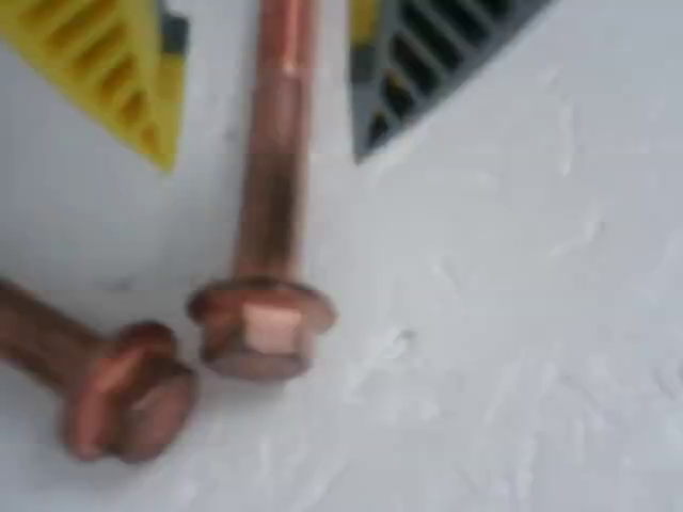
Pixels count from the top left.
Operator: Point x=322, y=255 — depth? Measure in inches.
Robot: 6.0
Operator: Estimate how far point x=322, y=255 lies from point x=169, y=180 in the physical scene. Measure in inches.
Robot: 2.0
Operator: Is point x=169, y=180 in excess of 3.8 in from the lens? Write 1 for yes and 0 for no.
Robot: 1
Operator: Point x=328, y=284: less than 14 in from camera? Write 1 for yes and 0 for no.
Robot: 1
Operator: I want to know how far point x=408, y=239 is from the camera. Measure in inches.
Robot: 6.0
